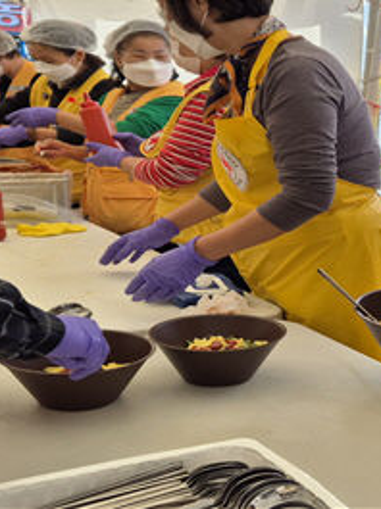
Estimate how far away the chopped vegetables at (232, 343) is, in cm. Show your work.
Edges: (187, 343), (268, 343)
Physical size ≈ 14.8 cm
Size in pixels = 268 − 187 = 81 px
Focal length ≈ 720 px
Depth = focal length × physical size / size in pixels = 720 × 14.8 / 81 = 131.6 cm
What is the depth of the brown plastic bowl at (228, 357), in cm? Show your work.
Edges: (148, 333), (286, 333)
Physical size ≈ 24.1 cm
Size in pixels = 286 − 148 = 138 px
Depth = focal length × physical size / size in pixels = 720 × 24.1 / 138 = 125.7 cm
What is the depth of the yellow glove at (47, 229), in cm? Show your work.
Edges: (16, 230), (86, 228)
Physical size ≈ 25.9 cm
Size in pixels = √((86 − 16)² + (230 − 228)²) = 70 px
Depth = focal length × physical size / size in pixels = 720 × 25.9 / 70 = 266.4 cm
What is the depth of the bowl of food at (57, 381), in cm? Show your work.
Edges: (24, 388), (153, 346)
Physical size ≈ 21.2 cm
Size in pixels = √((153 − 24)² + (388 − 346)²) = 136 px
Depth = focal length × physical size / size in pixels = 720 × 21.2 / 136 = 112.2 cm
